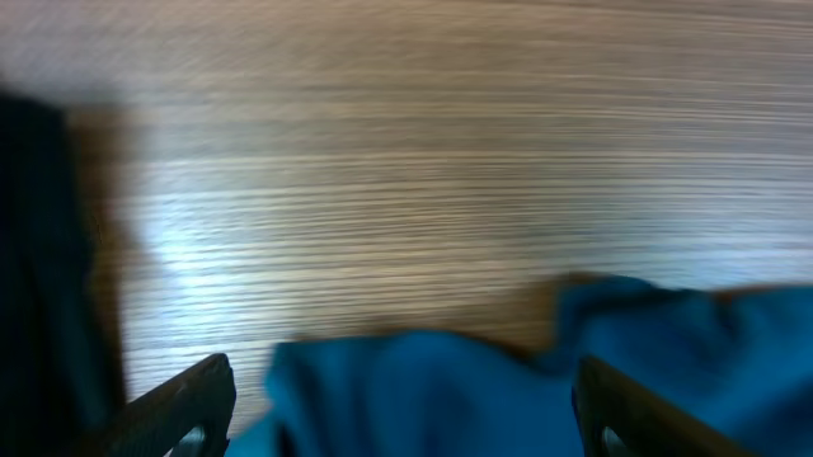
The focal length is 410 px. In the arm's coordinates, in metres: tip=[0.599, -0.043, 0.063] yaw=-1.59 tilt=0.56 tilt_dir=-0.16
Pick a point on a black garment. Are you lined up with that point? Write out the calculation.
Black garment: at (57, 387)
Going straight down, the gripper lands at: (387, 330)
Offset right in the image ≈ -0.114 m
Offset up in the image ≈ -0.017 m
Image right, in the arm's axes = (cos(yaw), sin(yaw)) = (cos(-1.59), sin(-1.59)) = (-0.019, -1.000)
Image up, in the arm's axes = (-sin(yaw), cos(yaw)) = (1.000, -0.019)
Move = offset right · image right + offset up · image up = -0.114 · (-0.019, -1.000) + (-0.017) · (1.000, -0.019) = (-0.015, 0.114) m
Goal = tip + move = (0.599, -0.043) + (-0.015, 0.114) = (0.584, 0.071) m
Distance to move = √((-0.015)² + 0.114²) = 0.115 m
Lined up (within 0.02 m)? 0.115 ≥ 0.02, so no
